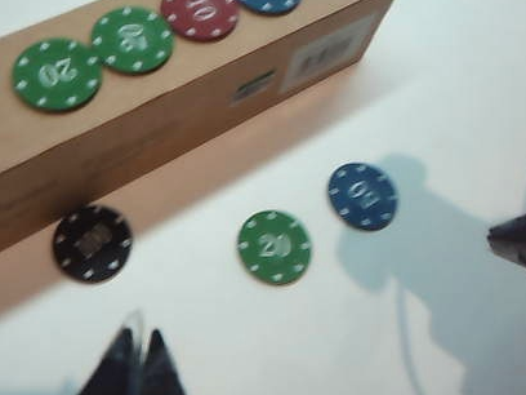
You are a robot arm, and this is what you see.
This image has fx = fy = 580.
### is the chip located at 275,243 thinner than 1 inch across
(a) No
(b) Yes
a

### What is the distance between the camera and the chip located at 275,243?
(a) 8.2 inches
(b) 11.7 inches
b

